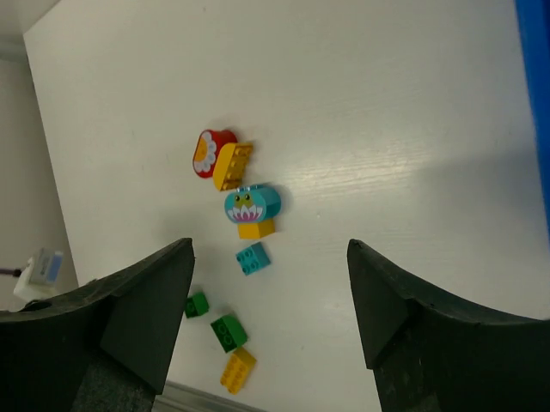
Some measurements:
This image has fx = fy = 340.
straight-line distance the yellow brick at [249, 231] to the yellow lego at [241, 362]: 19.8 centimeters
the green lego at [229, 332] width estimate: 3.8 centimeters
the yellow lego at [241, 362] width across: 3.3 centimeters
